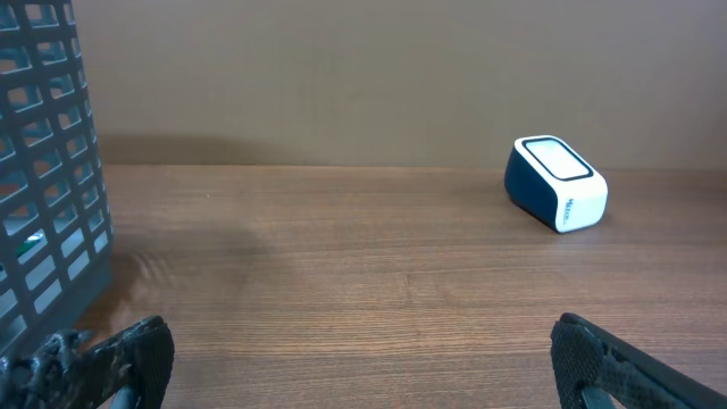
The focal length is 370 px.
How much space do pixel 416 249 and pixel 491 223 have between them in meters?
0.124

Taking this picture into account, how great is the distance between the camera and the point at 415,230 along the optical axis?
1.512 feet

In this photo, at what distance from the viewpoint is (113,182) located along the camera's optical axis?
1.773ft

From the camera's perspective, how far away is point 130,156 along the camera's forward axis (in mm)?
598

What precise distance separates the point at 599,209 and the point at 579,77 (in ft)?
0.791

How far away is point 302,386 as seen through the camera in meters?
0.269

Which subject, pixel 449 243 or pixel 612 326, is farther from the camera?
pixel 449 243

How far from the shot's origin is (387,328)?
0.320 meters

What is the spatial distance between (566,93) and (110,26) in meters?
0.689

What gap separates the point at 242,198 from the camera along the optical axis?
20.25 inches

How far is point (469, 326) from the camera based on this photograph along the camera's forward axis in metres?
0.325

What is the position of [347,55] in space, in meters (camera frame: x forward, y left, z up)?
(0.547, 0.026, 0.223)

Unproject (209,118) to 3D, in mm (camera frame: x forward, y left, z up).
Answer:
(578, 243, 136)

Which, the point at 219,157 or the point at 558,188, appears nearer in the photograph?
the point at 558,188

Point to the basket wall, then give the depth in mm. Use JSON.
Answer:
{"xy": [46, 193], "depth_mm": 256}

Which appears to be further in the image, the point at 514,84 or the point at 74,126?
the point at 514,84

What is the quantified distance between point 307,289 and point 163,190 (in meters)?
0.304

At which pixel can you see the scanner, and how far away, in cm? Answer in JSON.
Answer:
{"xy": [556, 183], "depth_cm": 45.0}

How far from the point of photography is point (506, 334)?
31.9cm
